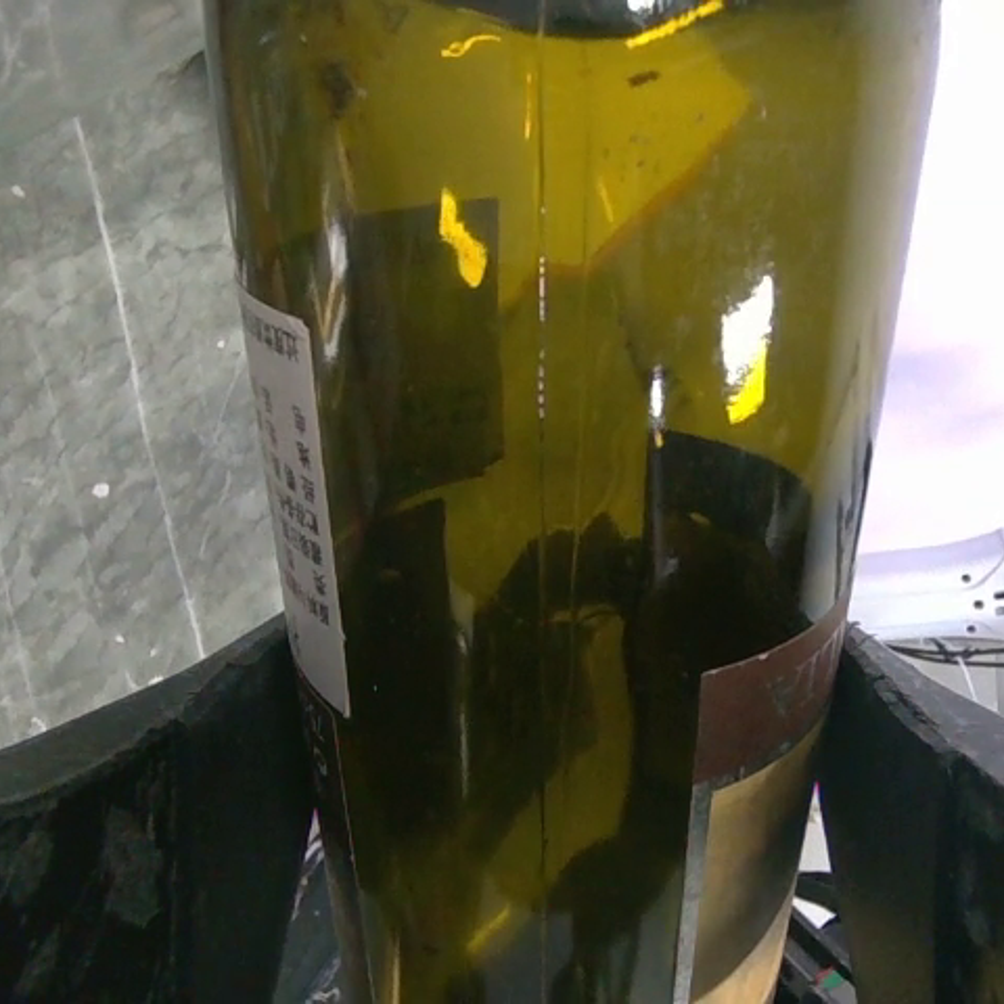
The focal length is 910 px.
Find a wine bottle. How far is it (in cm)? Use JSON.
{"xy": [567, 193], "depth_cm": 7.0}
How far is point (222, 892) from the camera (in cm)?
9.7
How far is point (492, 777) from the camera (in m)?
0.09
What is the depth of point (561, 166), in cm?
6.9
